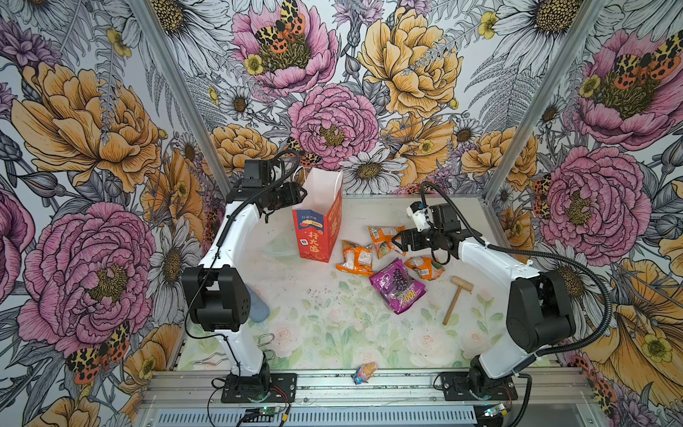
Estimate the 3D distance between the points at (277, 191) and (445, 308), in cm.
66.2
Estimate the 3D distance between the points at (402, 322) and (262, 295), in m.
0.481
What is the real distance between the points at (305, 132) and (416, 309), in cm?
75.8
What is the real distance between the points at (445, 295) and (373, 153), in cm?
60.6
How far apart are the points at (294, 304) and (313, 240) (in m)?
0.223
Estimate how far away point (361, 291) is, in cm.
94.4
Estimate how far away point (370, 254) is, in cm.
100.9
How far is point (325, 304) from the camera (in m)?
0.914
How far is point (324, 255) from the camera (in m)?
0.984
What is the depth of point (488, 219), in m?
1.183
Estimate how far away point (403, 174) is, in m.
1.186
